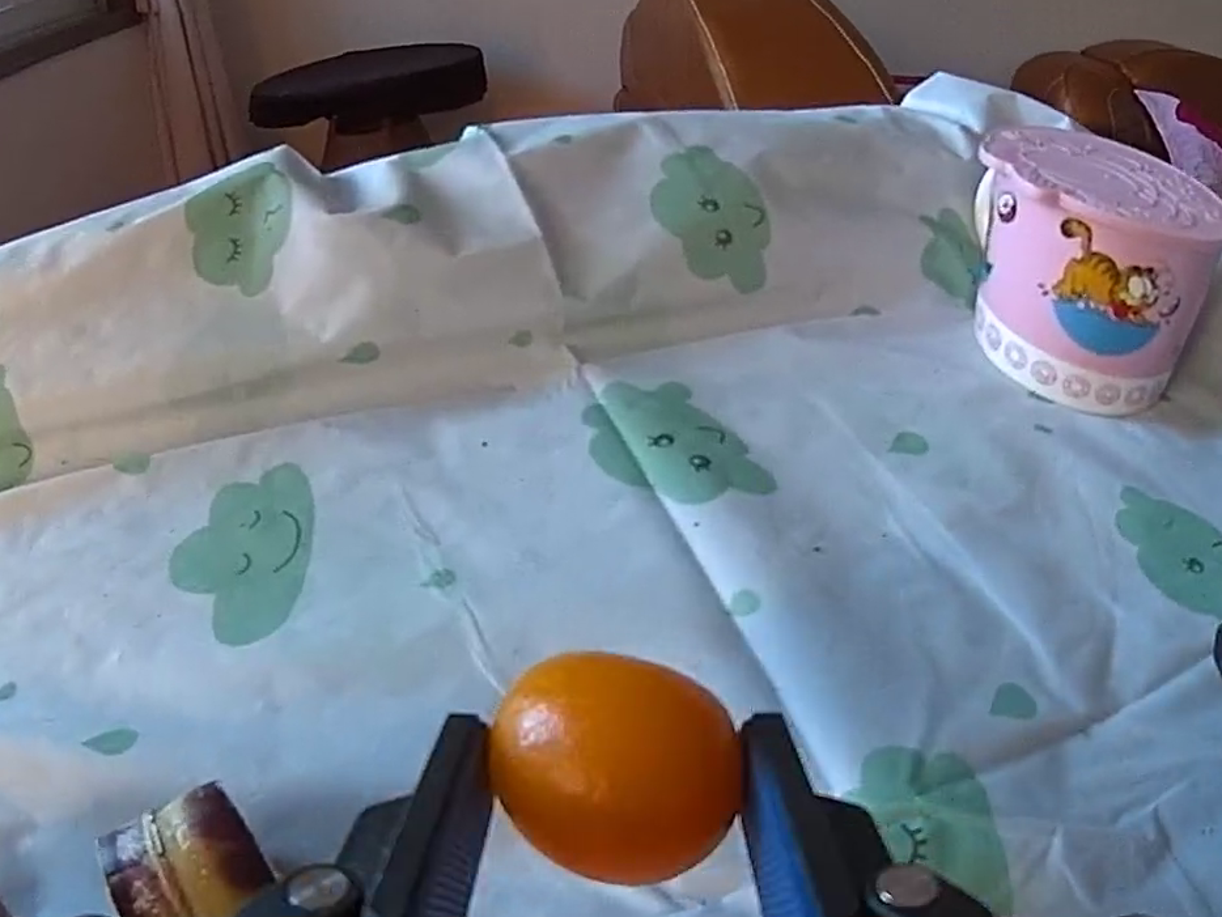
[request] What is the distance between the camera and the stool? Round it.
[reply] 1.59 m
[request] Is the breadth of the small orange fruit at (618,769) smaller than 0.08 m?
[reply] yes
[request] Which is the closer of the two, the small orange fruit at (618,769) or the pink tin at (1104,243)?
[reply] the small orange fruit
